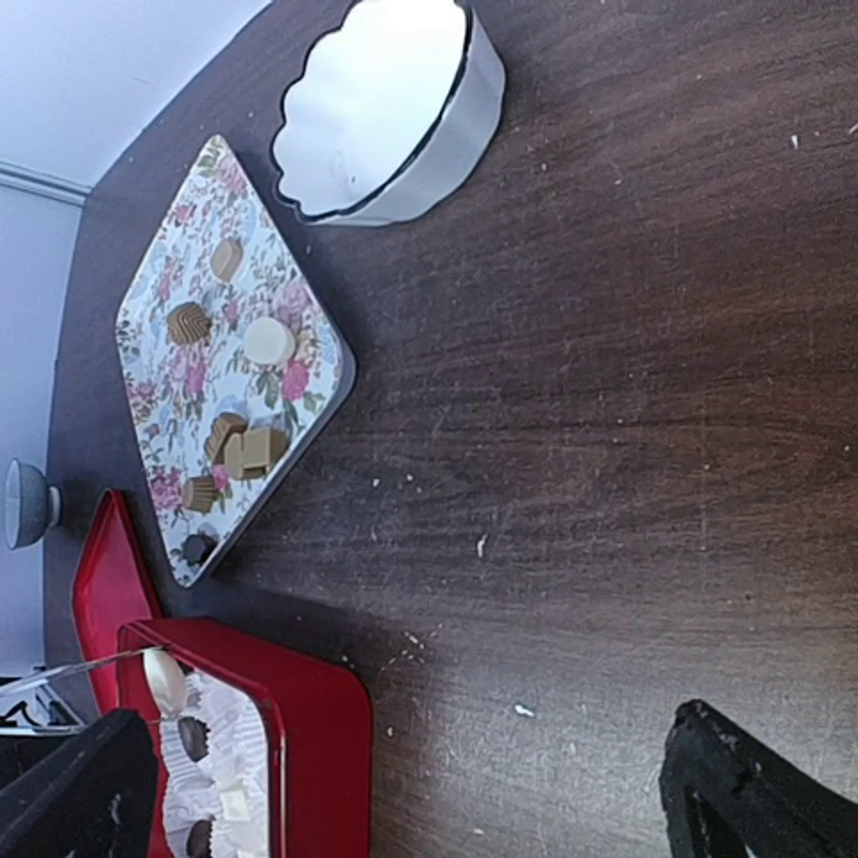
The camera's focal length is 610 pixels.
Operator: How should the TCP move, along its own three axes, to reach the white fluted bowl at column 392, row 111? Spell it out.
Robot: left by one centimetre; up by twelve centimetres; forward by twenty-eight centimetres
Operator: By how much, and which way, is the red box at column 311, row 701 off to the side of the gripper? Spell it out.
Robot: left by four centimetres
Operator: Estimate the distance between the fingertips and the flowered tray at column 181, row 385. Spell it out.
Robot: thirty-nine centimetres
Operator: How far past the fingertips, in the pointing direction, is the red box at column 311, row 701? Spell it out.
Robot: twelve centimetres
